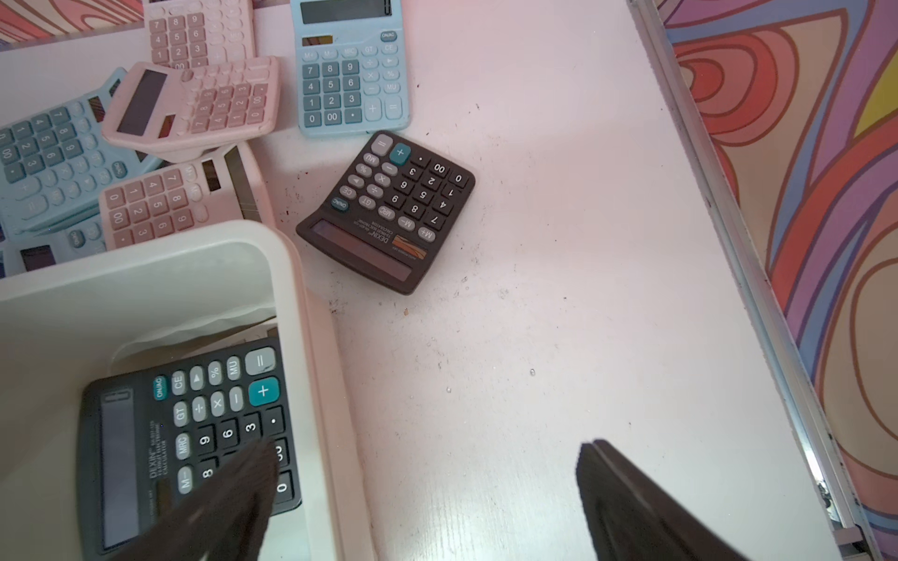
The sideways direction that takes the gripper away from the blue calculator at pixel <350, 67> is right.
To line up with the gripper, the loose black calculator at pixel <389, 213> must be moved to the right in this image.
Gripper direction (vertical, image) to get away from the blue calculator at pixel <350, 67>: down.
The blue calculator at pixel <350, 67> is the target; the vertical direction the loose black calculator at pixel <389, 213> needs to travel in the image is up.
